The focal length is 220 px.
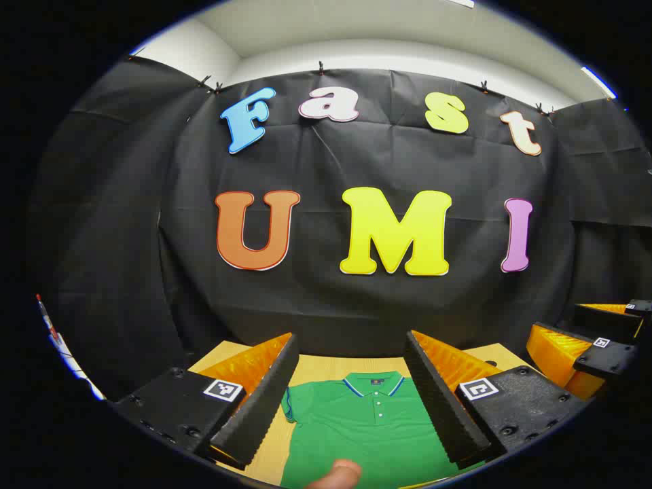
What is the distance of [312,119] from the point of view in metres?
0.71

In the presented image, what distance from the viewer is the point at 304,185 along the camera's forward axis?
70.1 cm

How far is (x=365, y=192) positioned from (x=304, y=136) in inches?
13.41

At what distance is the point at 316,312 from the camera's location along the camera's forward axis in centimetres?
66.8

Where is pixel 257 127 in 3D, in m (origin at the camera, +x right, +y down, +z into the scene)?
(-0.295, -0.537, 0.738)

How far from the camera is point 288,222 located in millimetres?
697

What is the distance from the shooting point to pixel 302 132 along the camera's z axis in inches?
28.13

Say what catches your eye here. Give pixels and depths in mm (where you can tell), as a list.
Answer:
- wooden table (323, 370): 582 mm
- green polo shirt (364, 421)

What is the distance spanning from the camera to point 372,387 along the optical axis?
1.555 feet

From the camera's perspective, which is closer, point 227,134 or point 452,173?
point 452,173

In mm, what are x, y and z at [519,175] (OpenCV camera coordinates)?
(723, -312, 539)

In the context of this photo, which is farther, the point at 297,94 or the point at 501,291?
the point at 297,94

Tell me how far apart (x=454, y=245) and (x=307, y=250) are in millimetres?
477

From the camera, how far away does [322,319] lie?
664 millimetres

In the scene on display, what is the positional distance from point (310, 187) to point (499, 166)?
0.72 metres

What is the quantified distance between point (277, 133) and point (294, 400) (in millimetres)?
990

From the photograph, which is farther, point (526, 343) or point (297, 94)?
point (297, 94)

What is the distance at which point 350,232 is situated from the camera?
0.67m
